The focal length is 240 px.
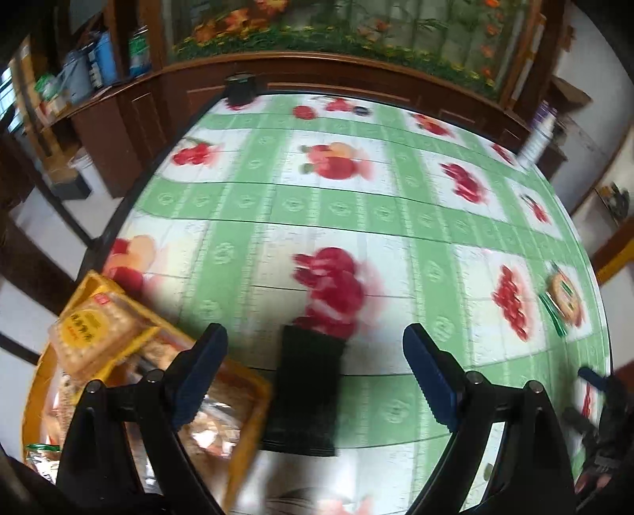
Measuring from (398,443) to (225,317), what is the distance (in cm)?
16.6

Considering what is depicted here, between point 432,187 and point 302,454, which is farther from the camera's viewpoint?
point 432,187

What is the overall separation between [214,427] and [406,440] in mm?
136

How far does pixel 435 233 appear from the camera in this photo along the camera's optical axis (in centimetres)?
24.1

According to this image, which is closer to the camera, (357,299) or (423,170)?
(357,299)

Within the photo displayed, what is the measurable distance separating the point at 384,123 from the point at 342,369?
1.299 feet

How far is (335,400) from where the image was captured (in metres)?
0.154

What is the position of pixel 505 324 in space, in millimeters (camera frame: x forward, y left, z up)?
(190, -198, -65)

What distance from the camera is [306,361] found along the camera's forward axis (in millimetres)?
167

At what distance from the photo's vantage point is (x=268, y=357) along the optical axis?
0.166 m

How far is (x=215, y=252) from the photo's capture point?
208mm

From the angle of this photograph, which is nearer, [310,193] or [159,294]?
[159,294]

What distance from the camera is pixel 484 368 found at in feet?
0.549

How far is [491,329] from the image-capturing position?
187mm

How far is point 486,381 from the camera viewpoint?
2.48 inches

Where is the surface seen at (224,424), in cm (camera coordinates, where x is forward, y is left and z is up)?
(11.9, 5.6, -10.0)

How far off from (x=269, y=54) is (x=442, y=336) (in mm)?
1104

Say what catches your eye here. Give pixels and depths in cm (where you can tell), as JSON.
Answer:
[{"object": "dark green snack packet", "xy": [307, 390], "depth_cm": 15.6}, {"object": "cracker pack", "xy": [565, 295]}, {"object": "yellow basket", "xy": [250, 420], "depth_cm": 11.3}, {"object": "small black box", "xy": [241, 88], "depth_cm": 34.2}]
